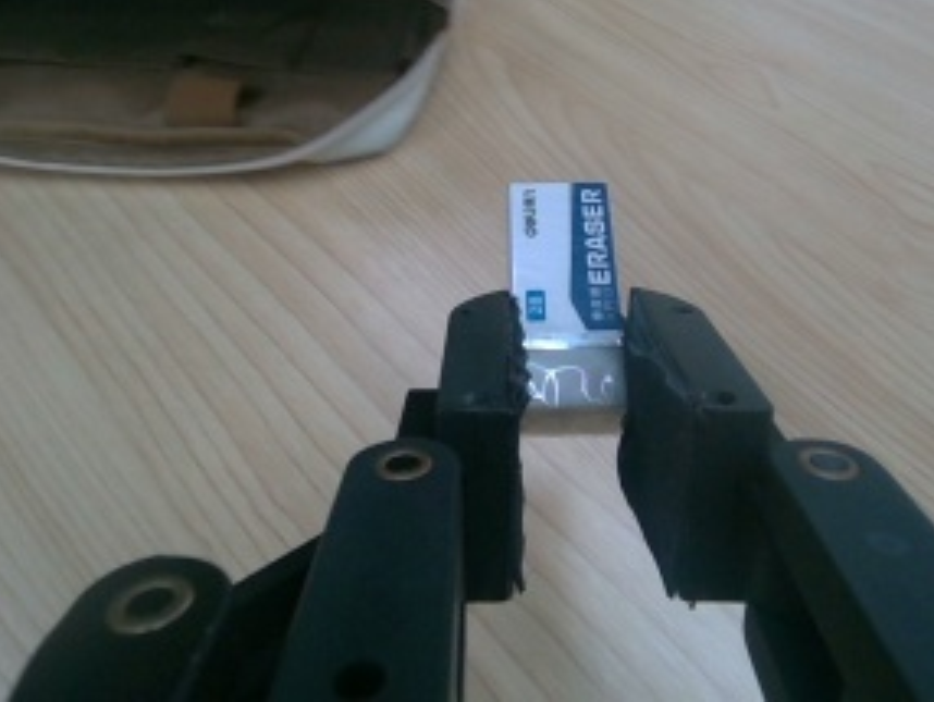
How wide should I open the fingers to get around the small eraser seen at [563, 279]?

0.5 inches

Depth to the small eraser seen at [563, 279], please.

3.9 inches

